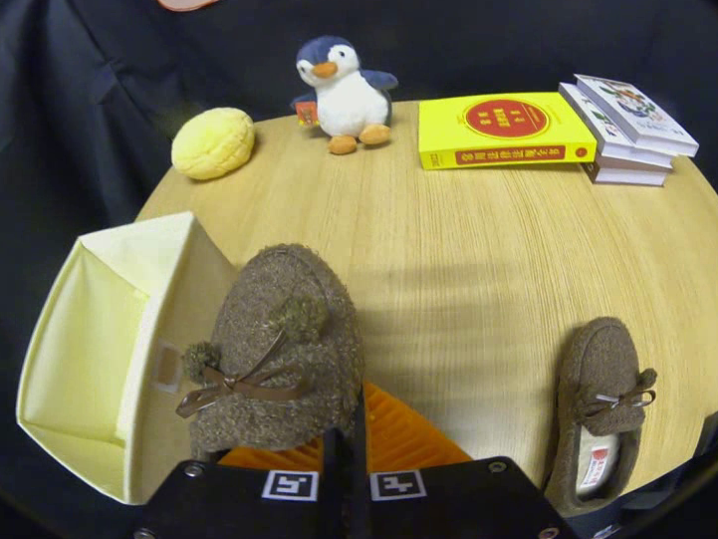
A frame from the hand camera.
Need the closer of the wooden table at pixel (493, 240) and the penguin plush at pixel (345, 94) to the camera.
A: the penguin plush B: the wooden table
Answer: B
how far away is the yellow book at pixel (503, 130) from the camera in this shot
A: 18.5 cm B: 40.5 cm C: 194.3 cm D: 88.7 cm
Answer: B
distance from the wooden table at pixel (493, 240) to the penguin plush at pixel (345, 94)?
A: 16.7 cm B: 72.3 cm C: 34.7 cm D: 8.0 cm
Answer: C
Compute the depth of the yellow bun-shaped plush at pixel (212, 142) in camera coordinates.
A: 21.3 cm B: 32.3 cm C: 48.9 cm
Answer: C
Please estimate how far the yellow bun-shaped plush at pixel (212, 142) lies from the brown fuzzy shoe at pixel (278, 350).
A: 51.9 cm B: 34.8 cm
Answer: A
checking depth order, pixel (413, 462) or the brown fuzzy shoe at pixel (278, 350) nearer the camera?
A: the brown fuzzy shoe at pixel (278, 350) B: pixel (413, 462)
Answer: B
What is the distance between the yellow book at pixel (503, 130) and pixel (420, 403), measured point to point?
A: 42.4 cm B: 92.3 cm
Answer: A
